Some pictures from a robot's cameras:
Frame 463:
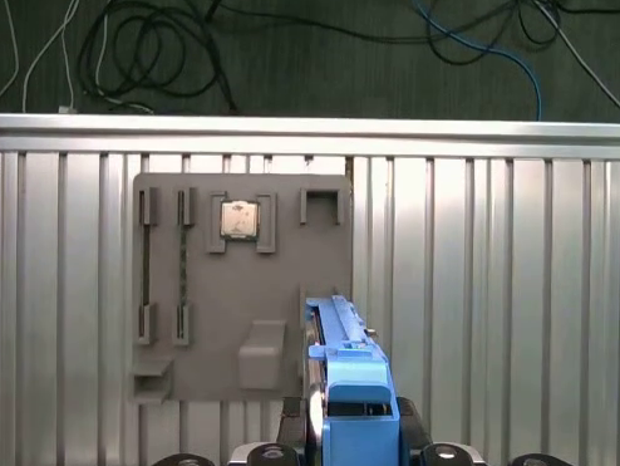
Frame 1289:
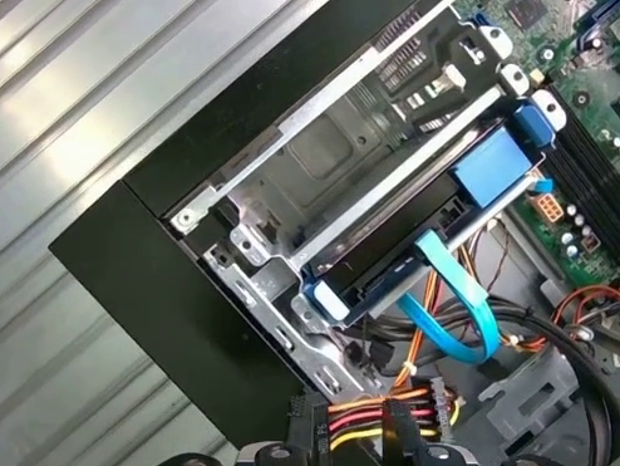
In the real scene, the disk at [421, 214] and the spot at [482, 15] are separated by 0.196 m, point to point.
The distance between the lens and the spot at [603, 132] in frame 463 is 0.488 m.
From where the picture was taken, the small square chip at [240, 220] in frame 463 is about 0.467 m away.
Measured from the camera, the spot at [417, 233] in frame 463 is 0.489 m away.
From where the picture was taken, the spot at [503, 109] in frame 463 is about 1.331 m away.
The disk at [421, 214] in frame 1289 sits 0.198 m from the camera.
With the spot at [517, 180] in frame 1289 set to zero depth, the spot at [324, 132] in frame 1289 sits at 0.140 m.
